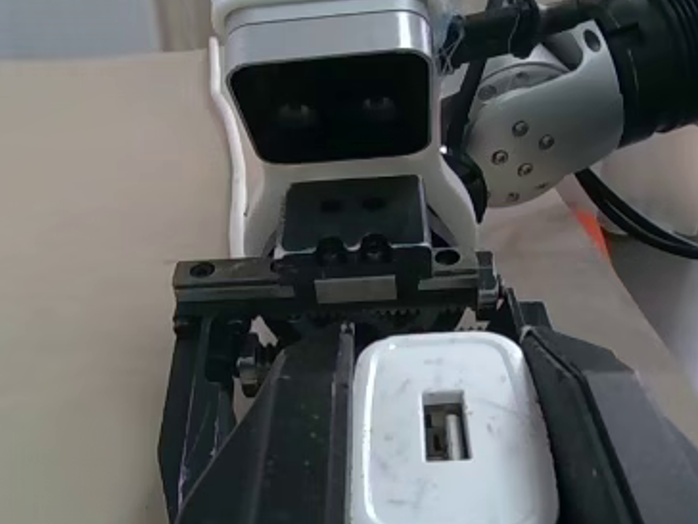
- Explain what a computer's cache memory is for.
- It keeps frequently used data close to the processor so it can be accessed faster.
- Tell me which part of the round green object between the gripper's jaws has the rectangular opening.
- It's white and boxy, not round and green; the opening is in its facing side.
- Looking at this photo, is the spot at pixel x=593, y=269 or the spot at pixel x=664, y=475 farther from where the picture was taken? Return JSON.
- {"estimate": "spot at pixel x=593, y=269"}
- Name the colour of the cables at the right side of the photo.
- Black
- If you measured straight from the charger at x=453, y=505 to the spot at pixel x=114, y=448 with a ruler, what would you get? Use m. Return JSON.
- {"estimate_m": 0.155}
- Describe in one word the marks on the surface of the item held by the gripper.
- Scuffs
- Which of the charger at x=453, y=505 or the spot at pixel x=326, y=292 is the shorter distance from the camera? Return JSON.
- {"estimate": "charger at x=453, y=505"}
